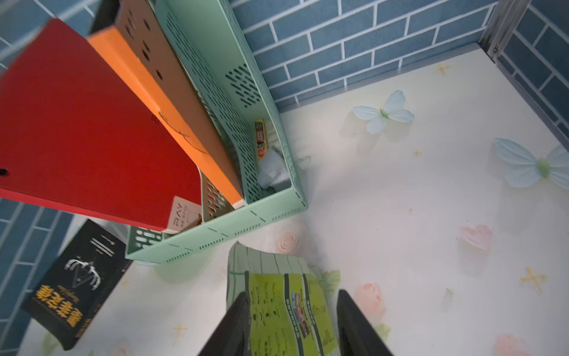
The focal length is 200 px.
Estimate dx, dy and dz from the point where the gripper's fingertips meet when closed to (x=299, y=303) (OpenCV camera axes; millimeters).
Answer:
(13, 73, 129)

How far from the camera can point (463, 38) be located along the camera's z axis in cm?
42.5

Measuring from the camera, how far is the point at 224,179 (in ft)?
0.878

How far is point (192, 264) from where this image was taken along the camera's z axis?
41.4cm

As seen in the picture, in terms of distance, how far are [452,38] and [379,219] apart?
1.313 ft

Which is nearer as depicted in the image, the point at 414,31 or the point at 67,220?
the point at 414,31

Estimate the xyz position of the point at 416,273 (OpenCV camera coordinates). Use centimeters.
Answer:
(19.1, 12.2, 29.4)

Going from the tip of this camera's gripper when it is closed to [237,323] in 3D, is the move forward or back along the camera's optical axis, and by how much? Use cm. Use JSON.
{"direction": "back", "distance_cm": 2.1}

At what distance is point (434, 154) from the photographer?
1.176ft

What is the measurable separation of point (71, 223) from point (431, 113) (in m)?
0.985

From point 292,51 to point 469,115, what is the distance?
1.179 feet

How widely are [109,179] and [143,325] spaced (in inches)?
11.39

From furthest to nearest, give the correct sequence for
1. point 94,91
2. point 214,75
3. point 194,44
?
point 214,75, point 194,44, point 94,91

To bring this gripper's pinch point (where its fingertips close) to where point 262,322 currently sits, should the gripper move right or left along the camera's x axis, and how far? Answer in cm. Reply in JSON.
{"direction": "left", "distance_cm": 2.0}

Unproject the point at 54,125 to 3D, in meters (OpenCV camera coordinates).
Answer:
(-0.286, -0.067, 0.245)

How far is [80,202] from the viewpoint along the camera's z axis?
0.815ft

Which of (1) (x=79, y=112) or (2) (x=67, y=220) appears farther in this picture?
(2) (x=67, y=220)

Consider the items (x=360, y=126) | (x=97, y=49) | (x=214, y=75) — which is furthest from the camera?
(x=360, y=126)

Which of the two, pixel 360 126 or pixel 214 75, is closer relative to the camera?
pixel 214 75

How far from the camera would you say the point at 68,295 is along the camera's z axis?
44.4cm

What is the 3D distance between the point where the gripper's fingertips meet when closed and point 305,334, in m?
0.142

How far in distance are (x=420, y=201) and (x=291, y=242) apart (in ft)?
0.756

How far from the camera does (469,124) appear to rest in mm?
361

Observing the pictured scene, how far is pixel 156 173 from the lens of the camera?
342 millimetres

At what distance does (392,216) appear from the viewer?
13.23 inches

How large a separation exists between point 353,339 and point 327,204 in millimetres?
315

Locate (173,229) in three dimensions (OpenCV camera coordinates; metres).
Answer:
(-0.197, 0.072, 0.345)
